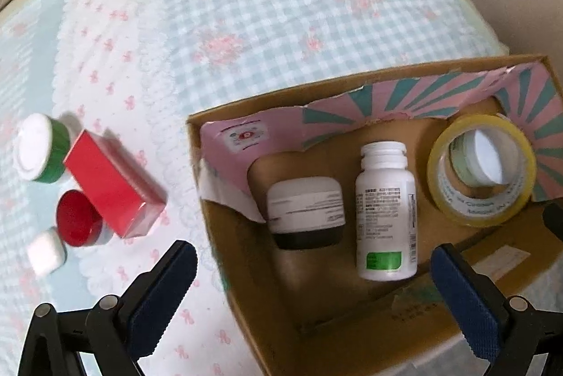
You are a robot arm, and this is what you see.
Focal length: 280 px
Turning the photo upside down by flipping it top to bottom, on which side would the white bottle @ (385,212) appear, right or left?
right
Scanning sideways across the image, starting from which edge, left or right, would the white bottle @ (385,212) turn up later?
left
